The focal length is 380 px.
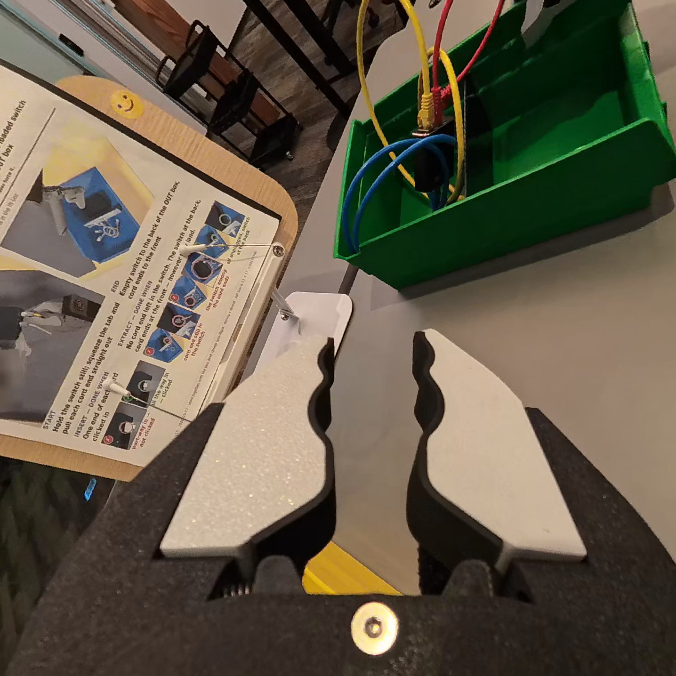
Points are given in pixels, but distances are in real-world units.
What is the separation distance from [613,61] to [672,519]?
43.3cm

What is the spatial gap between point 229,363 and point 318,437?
1.088 ft

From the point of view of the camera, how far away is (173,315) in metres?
0.39

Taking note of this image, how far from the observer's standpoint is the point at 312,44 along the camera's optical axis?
312.6 cm

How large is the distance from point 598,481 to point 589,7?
0.47 meters

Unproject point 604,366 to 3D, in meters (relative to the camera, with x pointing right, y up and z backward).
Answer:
(0.215, -0.023, -0.282)

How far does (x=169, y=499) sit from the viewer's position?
72 millimetres

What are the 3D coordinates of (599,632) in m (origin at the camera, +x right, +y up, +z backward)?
(0.036, -0.041, -0.046)

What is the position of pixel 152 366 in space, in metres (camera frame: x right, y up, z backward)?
(-0.174, -0.031, -0.385)

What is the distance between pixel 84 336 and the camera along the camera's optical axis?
36.8 centimetres

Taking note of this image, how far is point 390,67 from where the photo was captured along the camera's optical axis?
69.9 cm

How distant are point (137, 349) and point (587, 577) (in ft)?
1.31

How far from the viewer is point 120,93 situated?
0.39 meters

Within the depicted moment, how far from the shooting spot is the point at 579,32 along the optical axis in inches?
14.32

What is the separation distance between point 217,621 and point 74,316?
0.39 m

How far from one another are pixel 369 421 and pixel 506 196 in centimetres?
26.3

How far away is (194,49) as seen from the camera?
2.25 metres

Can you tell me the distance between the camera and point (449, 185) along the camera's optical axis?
42.0cm
